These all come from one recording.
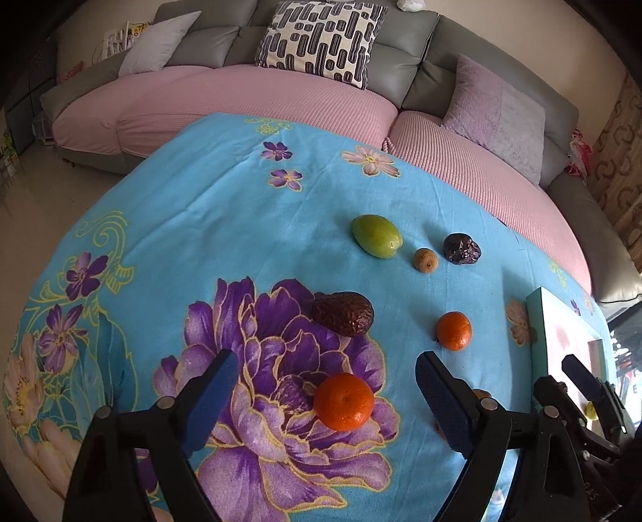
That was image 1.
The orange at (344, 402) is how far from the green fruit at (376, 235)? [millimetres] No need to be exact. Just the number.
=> 146
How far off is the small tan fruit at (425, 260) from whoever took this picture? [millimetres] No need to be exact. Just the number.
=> 228
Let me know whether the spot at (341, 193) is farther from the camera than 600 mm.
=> No.
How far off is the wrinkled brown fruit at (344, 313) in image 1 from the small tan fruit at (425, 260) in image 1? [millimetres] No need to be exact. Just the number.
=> 116
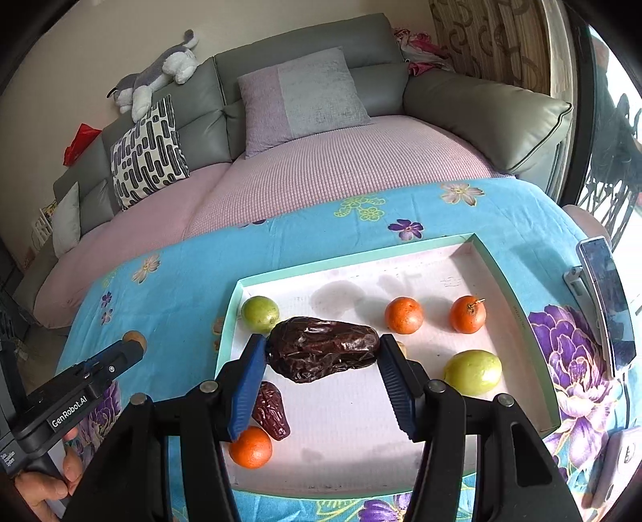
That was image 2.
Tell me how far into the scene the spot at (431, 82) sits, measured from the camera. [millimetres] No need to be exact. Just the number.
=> 585
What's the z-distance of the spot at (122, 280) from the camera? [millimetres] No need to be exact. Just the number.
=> 421
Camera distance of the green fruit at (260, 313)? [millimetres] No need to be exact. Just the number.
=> 238
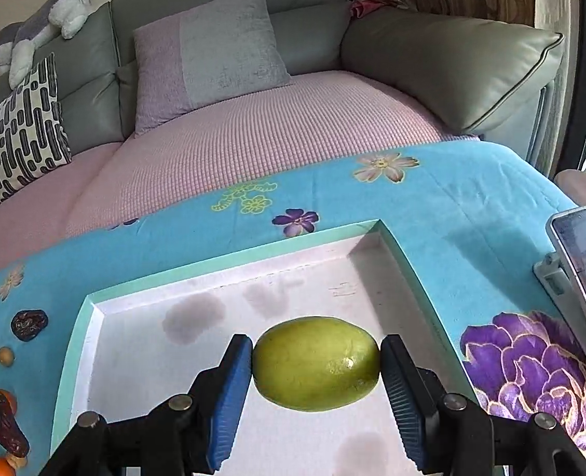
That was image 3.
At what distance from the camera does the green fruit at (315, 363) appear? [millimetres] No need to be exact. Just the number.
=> 102
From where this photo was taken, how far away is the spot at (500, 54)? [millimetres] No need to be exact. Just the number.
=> 373
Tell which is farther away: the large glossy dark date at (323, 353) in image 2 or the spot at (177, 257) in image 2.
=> spot at (177, 257) in image 2
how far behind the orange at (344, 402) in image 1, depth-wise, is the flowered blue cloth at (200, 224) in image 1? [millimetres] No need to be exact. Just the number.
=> 66
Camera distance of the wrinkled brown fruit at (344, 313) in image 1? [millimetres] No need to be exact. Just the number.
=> 165
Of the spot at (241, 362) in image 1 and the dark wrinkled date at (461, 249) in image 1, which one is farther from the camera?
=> dark wrinkled date at (461, 249) in image 1
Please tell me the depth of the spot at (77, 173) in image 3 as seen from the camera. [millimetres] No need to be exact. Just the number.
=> 703
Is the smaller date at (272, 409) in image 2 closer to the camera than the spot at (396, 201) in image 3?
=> Yes.
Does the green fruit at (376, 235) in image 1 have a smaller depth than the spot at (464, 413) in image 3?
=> No.
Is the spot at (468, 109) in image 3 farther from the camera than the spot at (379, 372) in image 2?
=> Yes.
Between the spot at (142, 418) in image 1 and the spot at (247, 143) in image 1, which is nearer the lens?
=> spot at (142, 418) in image 1
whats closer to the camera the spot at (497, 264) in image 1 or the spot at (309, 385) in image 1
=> spot at (309, 385) in image 1
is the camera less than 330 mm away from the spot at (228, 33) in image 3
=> No.
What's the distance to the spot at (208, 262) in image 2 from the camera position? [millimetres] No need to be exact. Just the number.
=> 373
